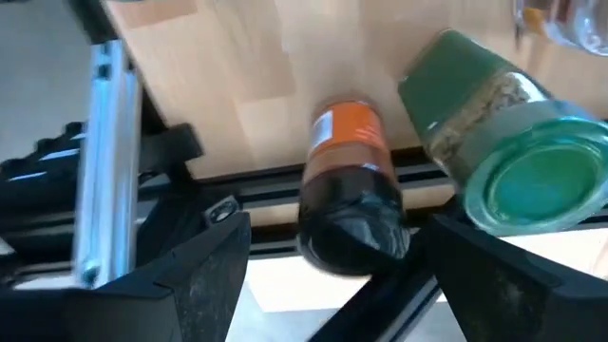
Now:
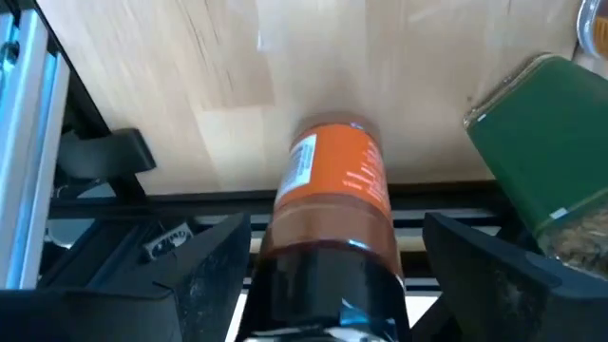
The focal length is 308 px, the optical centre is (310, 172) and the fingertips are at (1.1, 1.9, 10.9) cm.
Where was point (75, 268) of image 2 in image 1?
[149, 237]
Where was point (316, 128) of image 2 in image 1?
[331, 106]
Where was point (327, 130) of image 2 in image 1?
[339, 106]
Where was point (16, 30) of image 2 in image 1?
[106, 56]
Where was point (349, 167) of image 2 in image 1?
[357, 126]
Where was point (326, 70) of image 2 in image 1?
[333, 64]
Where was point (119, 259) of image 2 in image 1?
[183, 227]
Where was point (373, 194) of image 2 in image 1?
[376, 141]
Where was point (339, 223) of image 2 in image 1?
[353, 156]
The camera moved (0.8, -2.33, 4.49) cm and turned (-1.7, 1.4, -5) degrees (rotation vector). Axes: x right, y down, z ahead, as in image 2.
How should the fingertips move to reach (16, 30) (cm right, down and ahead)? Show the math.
In image 1: (106, 56)
Lens distortion: small
Without the rotation = (106, 56) rotated by (1.7, -1.4, 5) degrees = (104, 25)
Shift in x = 104 − 16 = 88 px
Pixels from centre = 104 − 310 = -206 px
Depth = (focal length × move right − pixels from centre × move ahead) / shift = (308 × 0.8 − (-206) × 4.49) / 88 = (246.4 − (-924.94)) / 88 = 1171.34 / 88 = 13.3 cm
Right of the camera = (x − centre x) × depth / focal length = (16 − 310) × 13.3 / 308 = -12.7 cm
Down from the camera = (y − centre y) × depth / focal length = (30 − 172) × 13.3 / 308 = -6.1 cm
Offset = (right, down, depth) − fingertips = (-12.7, -6.1, 13.3) − (1.1, 1.9, 10.9) = (-13.8, -8.0, 2.4) cm
Between the fingers? no
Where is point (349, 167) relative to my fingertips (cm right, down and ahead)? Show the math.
In image 1: (357, 126)
Lens distortion: small
Without the rotation = (357, 126) rotated by (1.7, -1.4, 5) degrees = (354, 121)
Shift in y = 121 − 167 = -46 px
Pixels from centre = 121 − 172 = -51 px
Depth = (focal length × move down − pixels from centre × move ahead) / shift = (308 × (-2.33) − (-51) × 4.49) / (-46) = (-717.64 − (-228.99)) / (-46) = -488.65 / (-46) = 10.6 cm
Right of the camera = (x − centre x) × depth / focal length = (349 − 310) × 10.6 / 308 = 1.3 cm
Down from the camera = (y − centre y) × depth / focal length = (167 − 172) × 10.6 / 308 = -0.2 cm
Offset = (right, down, depth) − fingertips = (1.3, -0.2, 10.6) − (1.1, 1.9, 10.9) = (0.2, -2.1, -0.3) cm
Between the fingers? no
